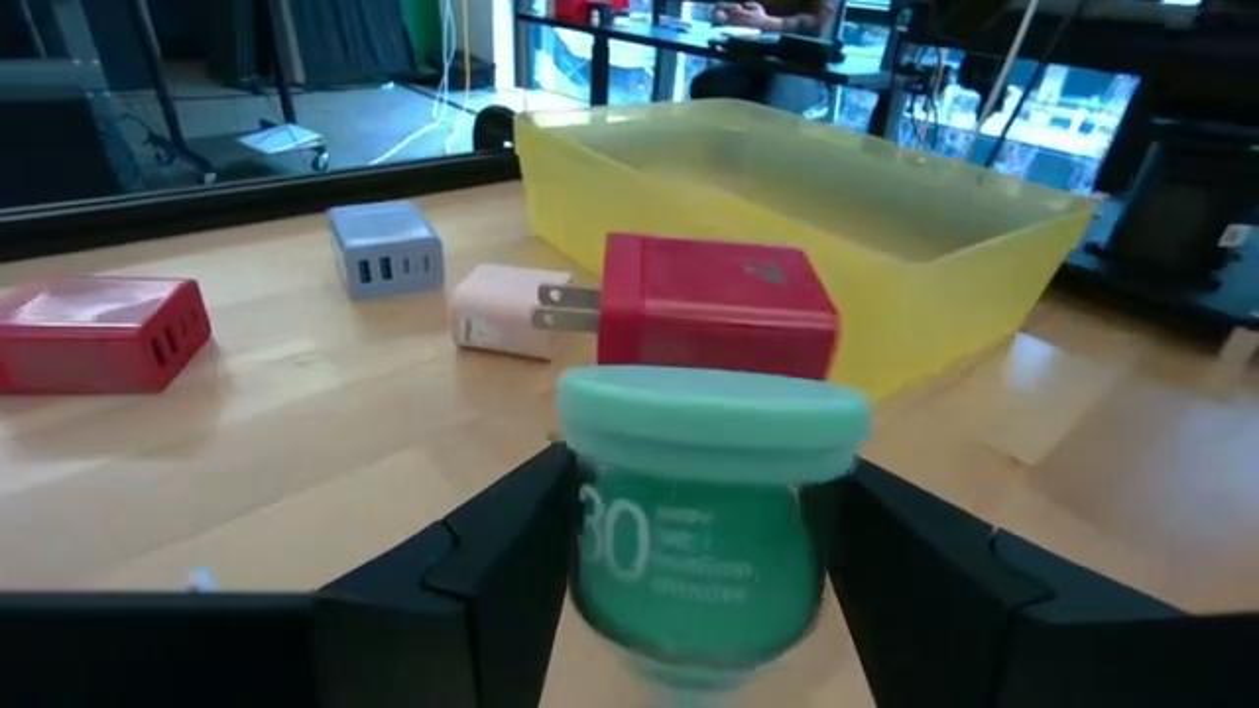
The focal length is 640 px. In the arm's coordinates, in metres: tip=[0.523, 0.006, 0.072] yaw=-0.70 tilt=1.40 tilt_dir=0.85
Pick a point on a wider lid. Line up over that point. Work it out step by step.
Wider lid: at (713, 425)
Where the gripper would land: below the image
Offset right in the image ≈ -0.004 m
Offset up in the image ≈ -0.024 m, ignoring height (the point only appears above the landing spot because of the viewpoint)
Image right, in the arm's axes = (cos(yaw), sin(yaw)) = (cos(-0.70), sin(-0.70)) = (0.765, -0.644)
Image up, in the arm's axes = (-sin(yaw), cos(yaw)) = (0.644, 0.765)
Move = offset right × image right + offset up × image up = -0.004 × (0.765, -0.644) + (-0.024) × (0.644, 0.765) = (-0.019, -0.016) m
Goal = tip + move = (0.523, 0.006) + (-0.019, -0.016) = (0.504, -0.010) m
Length of the move = √((-0.019)² + (-0.016)²) = 0.025 m
Lined up to begin with (within 0.02 m)? 0.025 ≥ 0.02, so no
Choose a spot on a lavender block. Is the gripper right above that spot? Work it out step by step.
Lavender block: at (386, 248)
Where the gripper would land: below the image
Offset right in the image ≈ -0.123 m
Offset up in the image ≈ 0.199 m
Image right, in the arm's axes = (cos(yaw), sin(yaw)) = (cos(-0.70), sin(-0.70)) = (0.765, -0.644)
Image up, in the arm's axes = (-sin(yaw), cos(yaw)) = (0.644, 0.765)
Move = offset right × image right + offset up × image up = -0.123 × (0.765, -0.644) + 0.199 × (0.644, 0.765) = (0.034, 0.231) m
Goal = tip + move = (0.523, 0.006) + (0.034, 0.231) = (0.557, 0.237) m
Length of the move = √(0.034² + 0.231²) = 0.233 m
Lined up (within 0.02 m)? 0.233 ≥ 0.02, so no
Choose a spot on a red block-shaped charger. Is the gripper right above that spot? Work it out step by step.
Red block-shaped charger: at (719, 305)
Where the gripper would land: below the image
Offset right in the image ≈ 0.008 m
Offset up in the image ≈ 0.050 m
Image right, in the arm's axes = (cos(yaw), sin(yaw)) = (cos(-0.70), sin(-0.70)) = (0.765, -0.644)
Image up, in the arm's axes = (-sin(yaw), cos(yaw)) = (0.644, 0.765)
Move = offset right × image right + offset up × image up = 0.008 × (0.765, -0.644) + 0.050 × (0.644, 0.765) = (0.038, 0.033) m
Goal = tip + move = (0.523, 0.006) + (0.038, 0.033) = (0.561, 0.039) m
Length of the move = √(0.038² + 0.033²) = 0.050 m
Lined up (within 0.02 m)? 0.050 ≥ 0.02, so no
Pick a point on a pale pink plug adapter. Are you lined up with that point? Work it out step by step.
Pale pink plug adapter: at (516, 311)
Where the gripper would land: below the image
Offset right in the image ≈ -0.053 m
Offset up in the image ≈ 0.147 m
Image right, in the arm's axes = (cos(yaw), sin(yaw)) = (cos(-0.70), sin(-0.70)) = (0.765, -0.644)
Image up, in the arm's axes = (-sin(yaw), cos(yaw)) = (0.644, 0.765)
Move = offset right × image right + offset up × image up = -0.053 × (0.765, -0.644) + 0.147 × (0.644, 0.765) = (0.054, 0.147) m
Goal = tip + move = (0.523, 0.006) + (0.054, 0.147) = (0.577, 0.153) m
Length of the move = √(0.054² + 0.147²) = 0.157 m
Lined up (within 0.02 m)? 0.157 ≥ 0.02, so no
